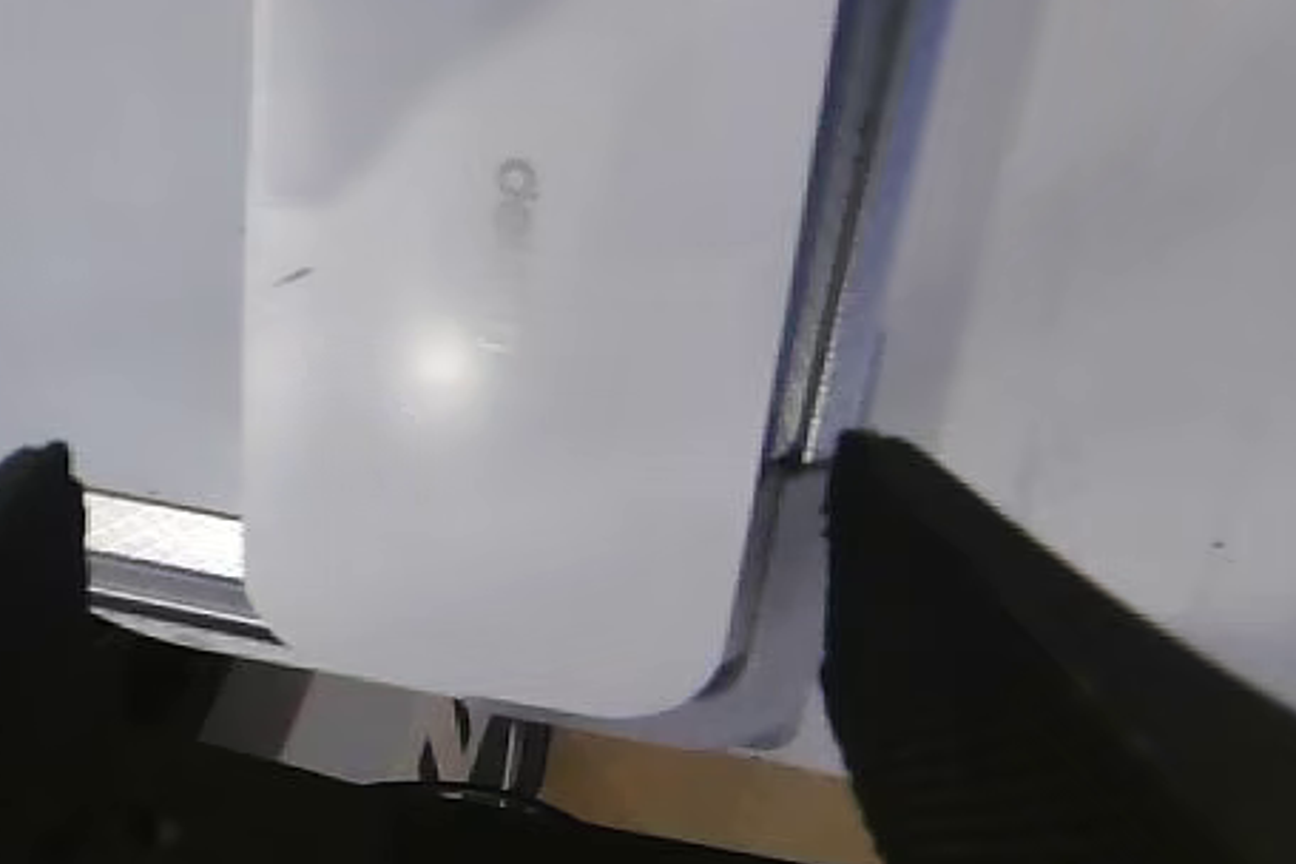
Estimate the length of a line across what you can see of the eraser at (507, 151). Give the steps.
Actual span ~ 6.2 cm
Edges: (250, 132), (808, 175)
Apparent span = sqrt((808 - 250)**2 + (175 - 132)**2) = 560 px
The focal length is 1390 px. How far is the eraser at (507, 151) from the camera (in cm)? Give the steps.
Depth = focal length * actual span / apparent span = 1390 * 6.2 / 560 = 15.4 cm
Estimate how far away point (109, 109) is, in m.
0.201
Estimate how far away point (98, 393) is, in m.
0.211
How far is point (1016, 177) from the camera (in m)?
0.189
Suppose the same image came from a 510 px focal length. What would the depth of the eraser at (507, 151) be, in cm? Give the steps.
Depth = focal length * actual span / apparent span = 510 * 6.2 / 560 = 5.6 cm
